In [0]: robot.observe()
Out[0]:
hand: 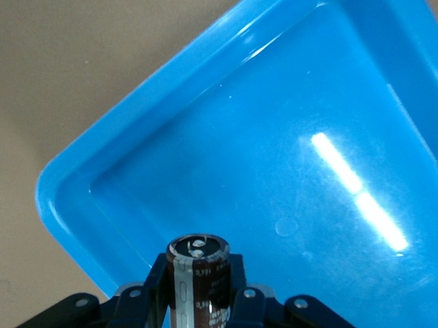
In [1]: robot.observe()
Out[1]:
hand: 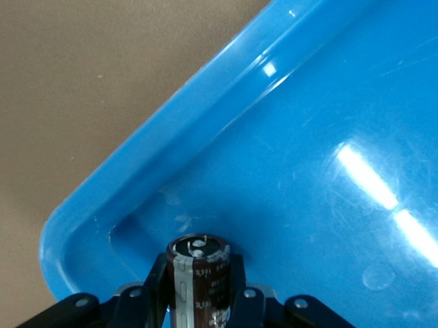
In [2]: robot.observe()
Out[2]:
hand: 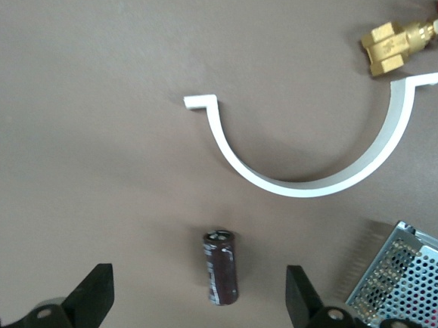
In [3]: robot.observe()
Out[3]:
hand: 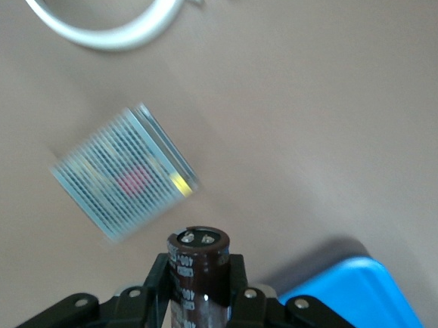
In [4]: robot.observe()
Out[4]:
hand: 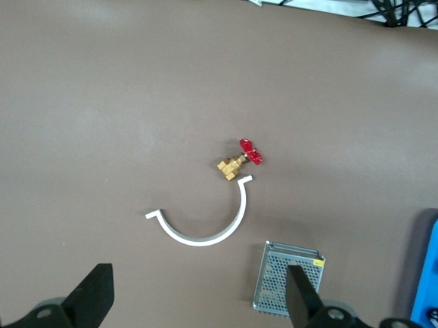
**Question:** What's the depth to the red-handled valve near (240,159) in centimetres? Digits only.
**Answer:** 50.4

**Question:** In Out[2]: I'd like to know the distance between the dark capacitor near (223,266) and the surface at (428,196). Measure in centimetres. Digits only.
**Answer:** 19.7

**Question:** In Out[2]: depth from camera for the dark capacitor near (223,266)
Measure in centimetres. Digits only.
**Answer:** 25.6

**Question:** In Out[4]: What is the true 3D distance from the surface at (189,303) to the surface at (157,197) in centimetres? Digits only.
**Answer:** 20.9

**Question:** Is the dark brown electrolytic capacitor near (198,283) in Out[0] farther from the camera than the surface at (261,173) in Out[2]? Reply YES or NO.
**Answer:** NO

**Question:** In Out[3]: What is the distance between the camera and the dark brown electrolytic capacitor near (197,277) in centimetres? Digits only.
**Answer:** 12.9

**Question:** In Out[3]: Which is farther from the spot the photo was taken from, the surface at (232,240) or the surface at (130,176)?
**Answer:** surface at (232,240)

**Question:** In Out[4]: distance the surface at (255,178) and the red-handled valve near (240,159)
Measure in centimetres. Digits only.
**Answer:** 5.2

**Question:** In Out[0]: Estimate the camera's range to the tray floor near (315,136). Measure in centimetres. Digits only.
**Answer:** 19.7

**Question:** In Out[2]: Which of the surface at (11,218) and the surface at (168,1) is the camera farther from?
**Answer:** surface at (11,218)

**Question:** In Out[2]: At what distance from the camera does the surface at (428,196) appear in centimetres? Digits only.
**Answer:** 26.3

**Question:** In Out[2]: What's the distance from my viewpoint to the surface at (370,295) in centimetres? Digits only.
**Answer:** 25.9

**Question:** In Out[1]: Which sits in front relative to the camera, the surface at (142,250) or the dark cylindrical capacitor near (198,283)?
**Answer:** dark cylindrical capacitor near (198,283)

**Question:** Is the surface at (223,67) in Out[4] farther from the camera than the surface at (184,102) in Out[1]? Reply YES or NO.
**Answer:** YES

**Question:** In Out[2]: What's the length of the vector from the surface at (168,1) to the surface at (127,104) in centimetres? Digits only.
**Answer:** 9.4

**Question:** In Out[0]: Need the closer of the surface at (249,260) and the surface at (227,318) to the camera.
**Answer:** surface at (227,318)

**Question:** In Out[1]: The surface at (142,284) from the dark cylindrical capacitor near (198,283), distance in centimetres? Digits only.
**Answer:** 2.5

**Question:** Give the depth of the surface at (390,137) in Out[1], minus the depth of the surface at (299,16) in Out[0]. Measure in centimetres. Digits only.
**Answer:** -3.8

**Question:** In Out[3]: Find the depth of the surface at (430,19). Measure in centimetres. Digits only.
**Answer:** 30.3

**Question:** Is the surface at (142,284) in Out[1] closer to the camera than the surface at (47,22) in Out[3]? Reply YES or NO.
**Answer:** YES

